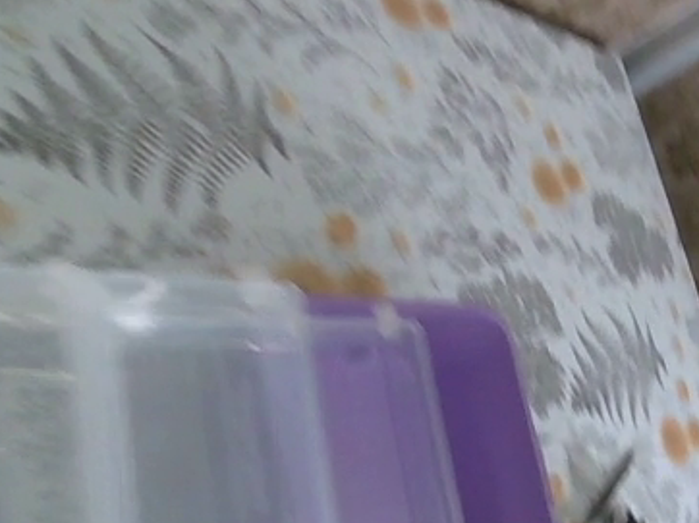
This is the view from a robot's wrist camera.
Query: Check whether the surface at [616, 192] lies at a greater depth than the surface at [259, 454].
A. Yes B. No
Result: A
Query: Which would the camera see as farther away: the surface at [197, 91] or the surface at [655, 147]?
A. the surface at [197, 91] B. the surface at [655, 147]
Result: B
Query: depth from camera for the surface at [377, 423]
A. 192.0 cm B. 18.7 cm C. 88.4 cm D. 40.7 cm
Result: D
Query: What is the depth value of the surface at [589, 354]?
A. 102.5 cm B. 55.9 cm
Result: B
Query: depth from camera for the surface at [530, 338]
A. 52.0 cm B. 110.3 cm
Result: A
